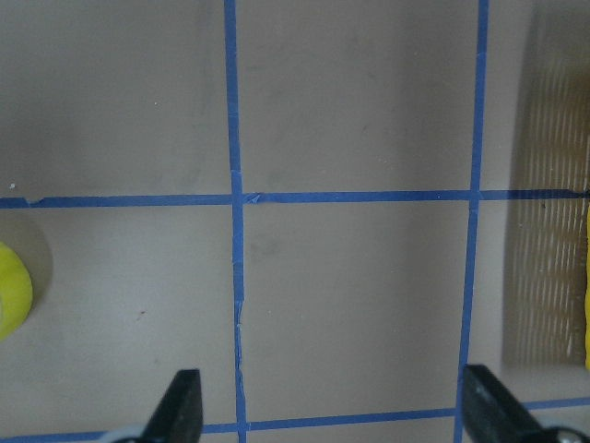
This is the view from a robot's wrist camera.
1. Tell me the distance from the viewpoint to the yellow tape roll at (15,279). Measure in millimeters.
374 millimeters.
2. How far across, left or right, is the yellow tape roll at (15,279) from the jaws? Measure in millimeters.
261 millimeters to the left.
